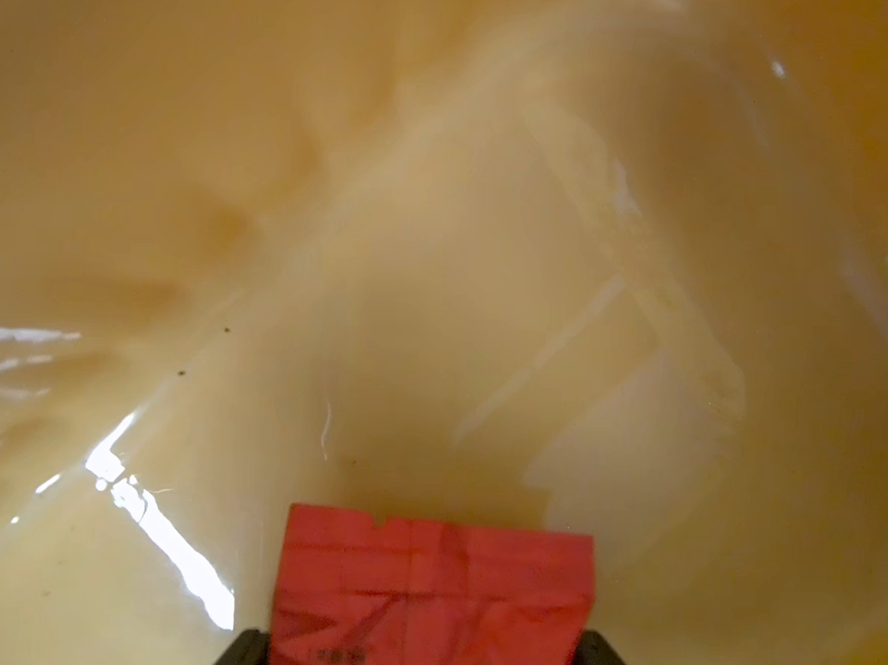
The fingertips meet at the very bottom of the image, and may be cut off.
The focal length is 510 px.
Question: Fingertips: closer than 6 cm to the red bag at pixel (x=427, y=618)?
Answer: yes

